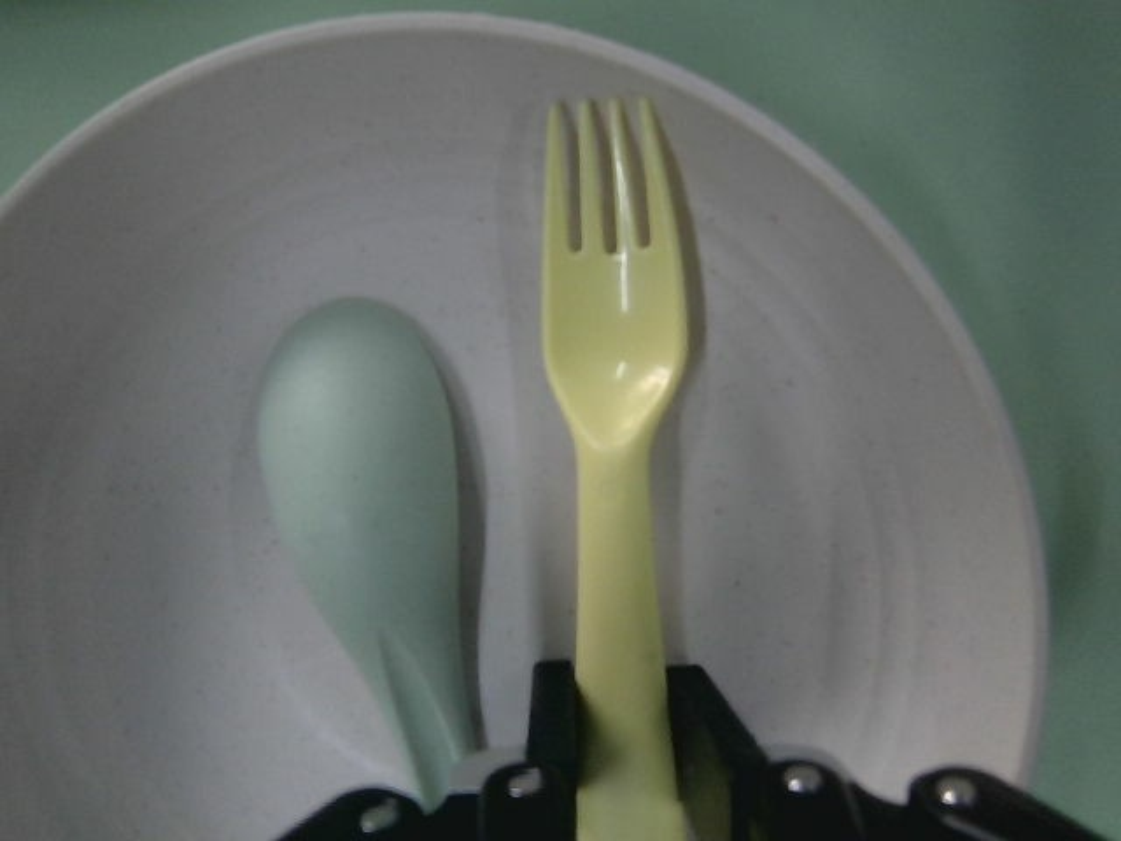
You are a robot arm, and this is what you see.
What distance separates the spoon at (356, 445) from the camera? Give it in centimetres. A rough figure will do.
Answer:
14 cm
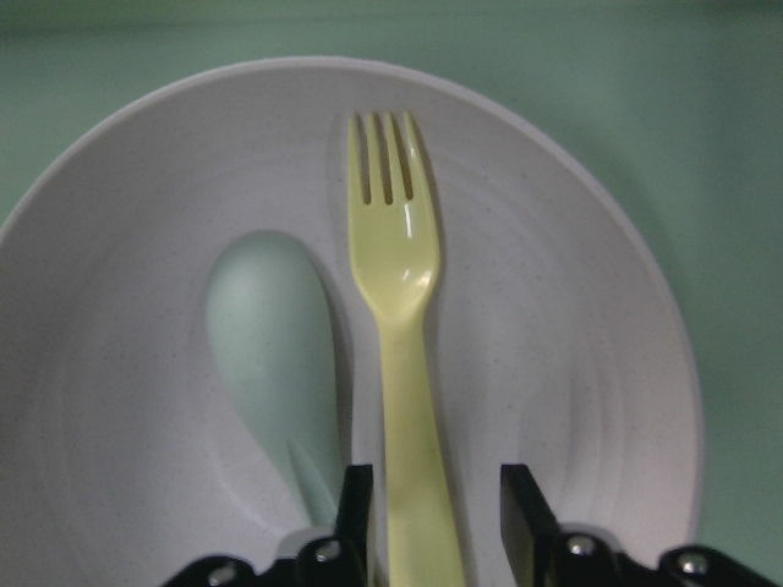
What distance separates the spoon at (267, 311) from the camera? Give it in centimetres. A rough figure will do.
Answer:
15 cm
